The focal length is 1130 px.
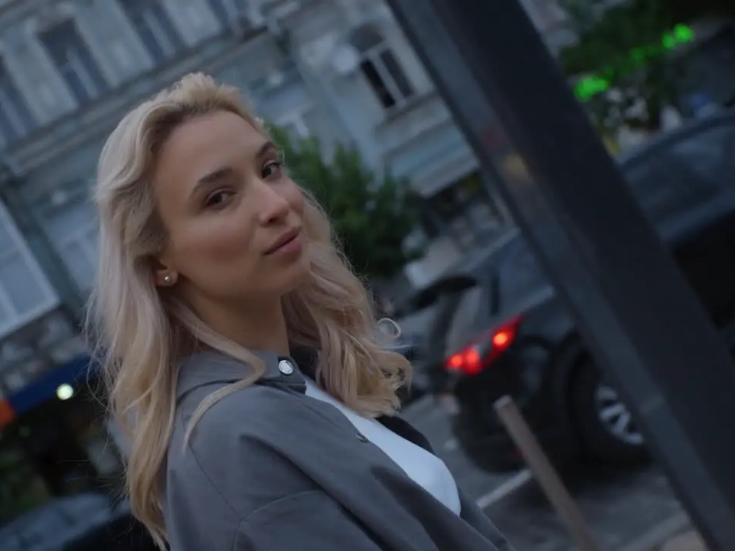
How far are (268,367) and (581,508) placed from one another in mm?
5243

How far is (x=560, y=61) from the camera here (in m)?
25.9

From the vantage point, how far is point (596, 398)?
648 centimetres

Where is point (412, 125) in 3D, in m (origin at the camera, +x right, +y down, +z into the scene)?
(1.00, -3.37, 25.31)

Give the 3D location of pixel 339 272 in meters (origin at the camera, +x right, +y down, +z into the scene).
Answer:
(-0.05, -0.01, 2.18)

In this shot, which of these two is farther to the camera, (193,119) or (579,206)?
(579,206)

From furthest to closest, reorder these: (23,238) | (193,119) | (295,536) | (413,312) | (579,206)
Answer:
1. (23,238)
2. (413,312)
3. (579,206)
4. (193,119)
5. (295,536)

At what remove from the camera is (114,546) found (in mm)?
9000

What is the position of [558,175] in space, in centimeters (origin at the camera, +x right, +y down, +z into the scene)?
(55, -29, 324)

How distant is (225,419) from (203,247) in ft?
0.94

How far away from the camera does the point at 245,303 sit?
1.67 metres

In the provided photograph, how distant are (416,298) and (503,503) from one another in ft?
4.77

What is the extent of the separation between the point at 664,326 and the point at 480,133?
78cm

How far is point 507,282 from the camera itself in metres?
6.81

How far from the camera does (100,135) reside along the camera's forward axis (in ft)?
75.4

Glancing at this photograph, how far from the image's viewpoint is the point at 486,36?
3228 millimetres

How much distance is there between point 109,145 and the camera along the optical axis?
5.47 ft

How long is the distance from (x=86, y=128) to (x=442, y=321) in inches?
687

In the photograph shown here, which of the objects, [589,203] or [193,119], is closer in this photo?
[193,119]

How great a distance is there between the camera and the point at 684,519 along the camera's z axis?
554cm

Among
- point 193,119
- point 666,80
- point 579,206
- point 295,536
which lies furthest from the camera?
point 666,80

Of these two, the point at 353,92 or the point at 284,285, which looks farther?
the point at 353,92

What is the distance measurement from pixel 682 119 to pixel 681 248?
73.6 ft
